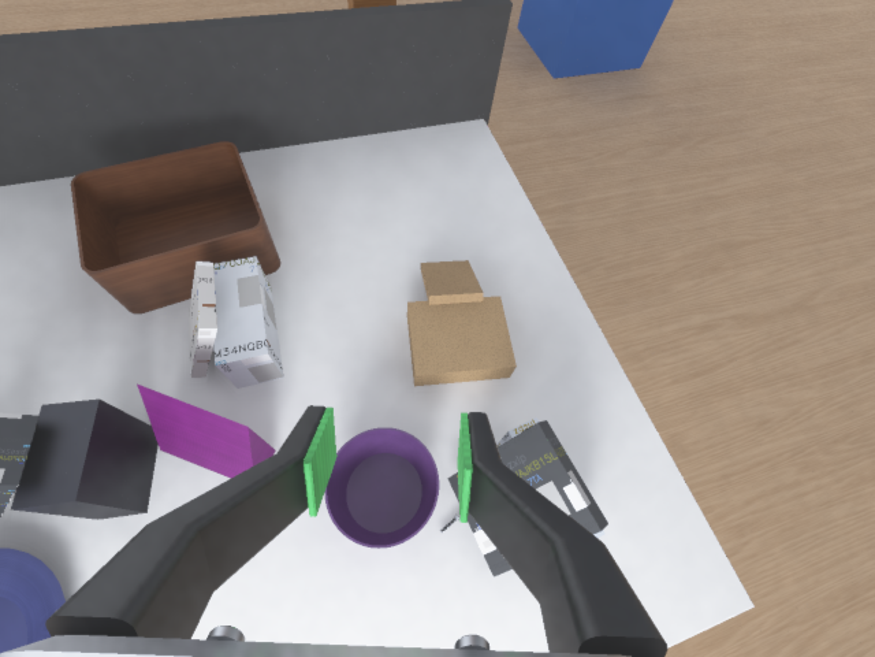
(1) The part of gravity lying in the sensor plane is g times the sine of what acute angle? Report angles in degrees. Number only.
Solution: 29
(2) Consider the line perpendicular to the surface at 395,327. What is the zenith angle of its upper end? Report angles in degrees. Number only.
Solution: 0
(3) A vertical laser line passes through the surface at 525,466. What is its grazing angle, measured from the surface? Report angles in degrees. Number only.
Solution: 43
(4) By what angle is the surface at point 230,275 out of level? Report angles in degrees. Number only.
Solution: 0
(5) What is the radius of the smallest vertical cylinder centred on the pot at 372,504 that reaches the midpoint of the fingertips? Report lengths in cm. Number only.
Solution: 3
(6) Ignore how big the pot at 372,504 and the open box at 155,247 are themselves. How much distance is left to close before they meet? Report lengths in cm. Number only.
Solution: 28
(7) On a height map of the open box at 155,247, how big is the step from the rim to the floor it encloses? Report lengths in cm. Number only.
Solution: 9
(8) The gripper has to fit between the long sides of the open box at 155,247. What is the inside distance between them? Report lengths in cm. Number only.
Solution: 16
